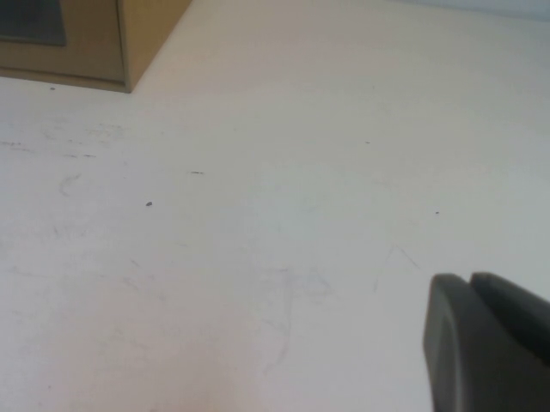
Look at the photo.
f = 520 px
Operator: Say the depth of the spot at pixel <341, 225>. I need it in m. No need to be exact. Reply in plain English.
Robot: The camera is 0.34 meters from the spot at pixel <341, 225>.
Operator: I need to know: is the spot at pixel <375, 272> nearer the camera than the spot at pixel <344, 398> is? Answer yes or no.
Robot: no
Operator: I'd like the distance from the camera to the spot at pixel <363, 290>. I need it in m. No need to be exact. Reply in plain English.
Robot: Maybe 0.30 meters.
Operator: Which object, the spot at pixel <286, 258> or the spot at pixel <27, 333>, has more distance to the camera? Reply in plain English.
Robot: The spot at pixel <286, 258> sits farther back.
Operator: Checking: how far is the spot at pixel <119, 124> from my camera right now? I need it in m. No need to be exact. Reply in plain English.
Robot: Maybe 0.41 meters.
